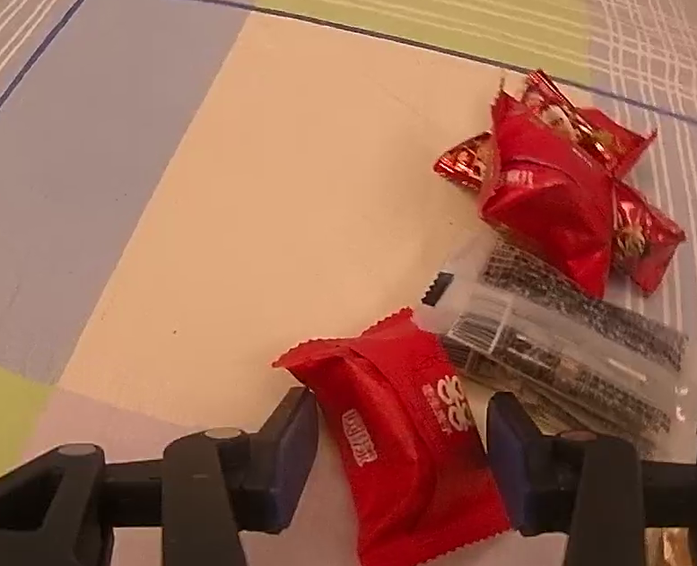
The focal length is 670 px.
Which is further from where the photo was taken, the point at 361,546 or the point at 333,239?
the point at 333,239

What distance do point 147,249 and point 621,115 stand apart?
0.641 feet

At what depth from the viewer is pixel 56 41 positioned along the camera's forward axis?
24.7 centimetres

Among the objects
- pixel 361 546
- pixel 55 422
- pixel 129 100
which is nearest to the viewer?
pixel 361 546

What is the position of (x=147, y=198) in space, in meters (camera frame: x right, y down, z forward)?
(-0.066, -0.027, 0.211)

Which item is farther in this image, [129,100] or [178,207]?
[129,100]

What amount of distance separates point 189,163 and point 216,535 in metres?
0.165

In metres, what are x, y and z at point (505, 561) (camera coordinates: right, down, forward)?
(0.040, 0.073, 0.161)

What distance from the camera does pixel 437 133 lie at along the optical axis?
240 mm

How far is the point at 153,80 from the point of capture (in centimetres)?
23.9

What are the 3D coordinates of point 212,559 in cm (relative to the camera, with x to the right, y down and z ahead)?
(-1.6, 3.1, 7.1)

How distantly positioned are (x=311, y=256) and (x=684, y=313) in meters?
0.129

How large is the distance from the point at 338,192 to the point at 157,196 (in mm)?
60

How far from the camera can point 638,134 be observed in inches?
9.11

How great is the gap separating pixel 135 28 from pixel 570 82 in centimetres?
18.6

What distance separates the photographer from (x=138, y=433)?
0.171m

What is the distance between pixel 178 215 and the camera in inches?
8.23

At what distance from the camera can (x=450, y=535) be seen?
0.473ft

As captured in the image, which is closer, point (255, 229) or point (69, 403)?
point (69, 403)

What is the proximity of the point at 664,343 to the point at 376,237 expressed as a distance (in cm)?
9.5

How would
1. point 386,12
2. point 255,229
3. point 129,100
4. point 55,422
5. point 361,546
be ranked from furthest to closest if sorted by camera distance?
1. point 386,12
2. point 129,100
3. point 255,229
4. point 55,422
5. point 361,546

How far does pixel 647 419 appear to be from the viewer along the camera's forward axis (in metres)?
0.168

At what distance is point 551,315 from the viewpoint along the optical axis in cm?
17.8
